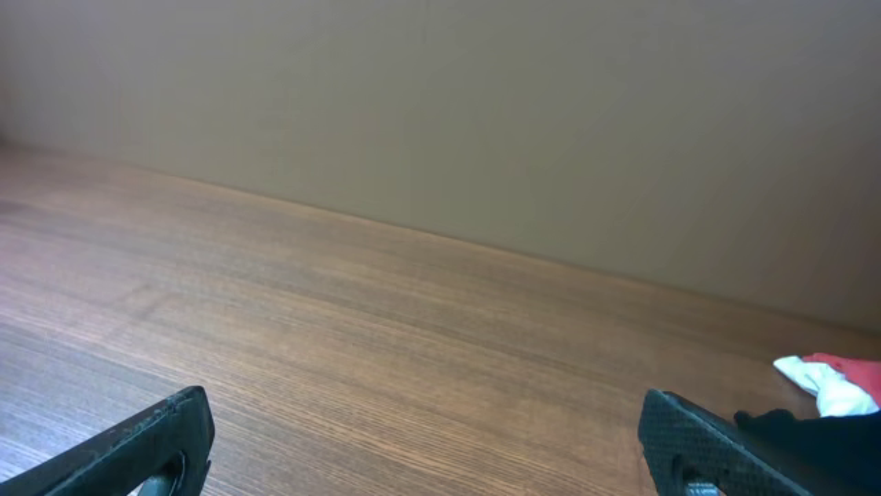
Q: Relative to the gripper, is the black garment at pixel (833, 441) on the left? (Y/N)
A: N
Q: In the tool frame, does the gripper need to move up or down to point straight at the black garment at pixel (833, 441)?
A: Down.
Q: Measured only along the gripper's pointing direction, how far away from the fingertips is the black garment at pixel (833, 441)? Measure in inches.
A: About 7.1 inches.
